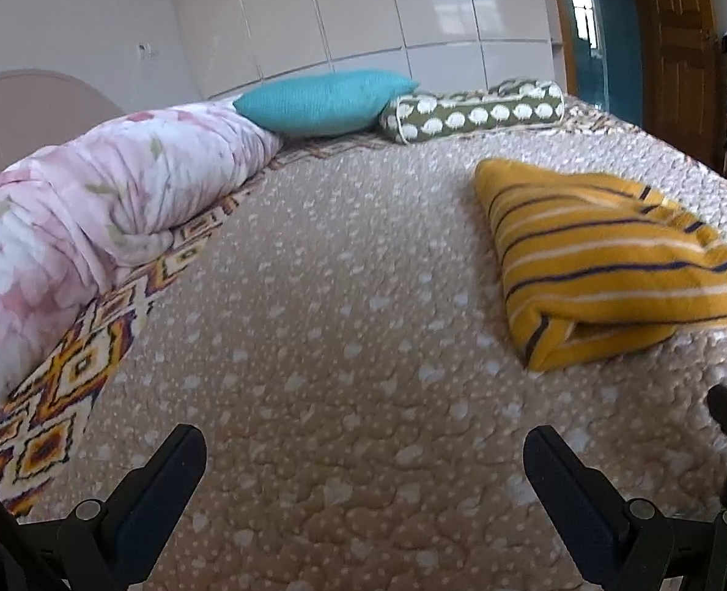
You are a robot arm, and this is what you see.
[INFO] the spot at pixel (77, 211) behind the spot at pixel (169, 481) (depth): 32.3 cm
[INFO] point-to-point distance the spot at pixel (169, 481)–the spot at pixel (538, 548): 15.6 cm
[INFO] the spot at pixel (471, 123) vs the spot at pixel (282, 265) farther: The spot at pixel (471, 123)
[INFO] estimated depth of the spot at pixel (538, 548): 13.0 cm
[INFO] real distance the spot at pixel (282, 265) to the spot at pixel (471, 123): 56.1 cm
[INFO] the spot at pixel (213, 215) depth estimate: 67.7 cm
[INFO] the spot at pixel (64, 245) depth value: 40.3 cm
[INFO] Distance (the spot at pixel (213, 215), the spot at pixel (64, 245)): 31.3 cm
